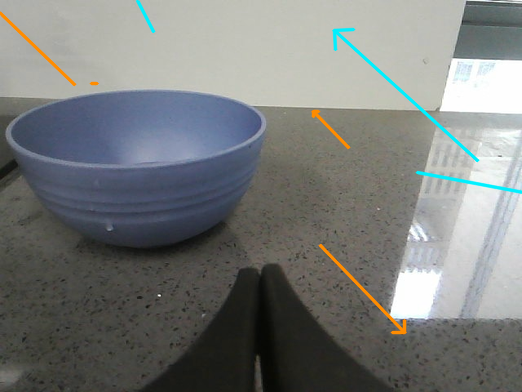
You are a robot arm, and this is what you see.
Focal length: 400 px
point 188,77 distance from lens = 0.539 meters
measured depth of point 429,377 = 0.176 meters
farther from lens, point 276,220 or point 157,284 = point 276,220
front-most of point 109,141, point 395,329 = point 395,329
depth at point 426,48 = 0.540 meters
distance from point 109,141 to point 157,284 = 0.138 meters
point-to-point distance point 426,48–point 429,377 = 0.475 meters
